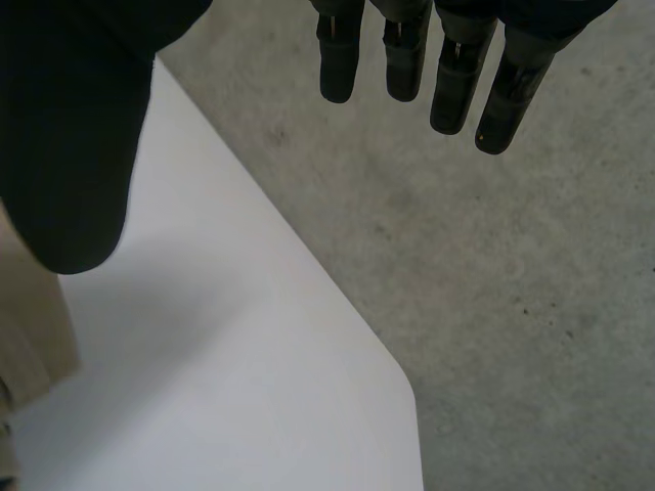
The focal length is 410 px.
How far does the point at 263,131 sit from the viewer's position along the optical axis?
63.1 centimetres

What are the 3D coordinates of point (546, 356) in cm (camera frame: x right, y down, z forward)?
(35.7, 18.4, 64.4)

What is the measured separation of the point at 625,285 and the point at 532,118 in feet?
0.910

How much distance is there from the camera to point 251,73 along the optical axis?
2.004ft

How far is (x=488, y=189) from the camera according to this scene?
0.607 metres

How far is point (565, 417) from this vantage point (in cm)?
65.9

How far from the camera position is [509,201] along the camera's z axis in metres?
0.602

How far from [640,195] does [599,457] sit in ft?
1.424

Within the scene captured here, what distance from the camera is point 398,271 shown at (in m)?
0.666

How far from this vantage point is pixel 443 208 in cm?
63.9

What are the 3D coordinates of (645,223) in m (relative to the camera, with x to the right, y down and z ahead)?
(0.439, -0.026, 0.546)

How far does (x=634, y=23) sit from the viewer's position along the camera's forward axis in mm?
491

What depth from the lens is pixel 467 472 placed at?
0.705 metres

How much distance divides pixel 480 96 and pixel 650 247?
31.3cm

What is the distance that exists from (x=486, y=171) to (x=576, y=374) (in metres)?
0.356

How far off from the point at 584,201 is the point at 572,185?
1.10 inches

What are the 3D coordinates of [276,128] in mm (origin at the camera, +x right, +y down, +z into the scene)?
(-73, -177, 628)

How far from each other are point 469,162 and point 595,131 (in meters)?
0.164
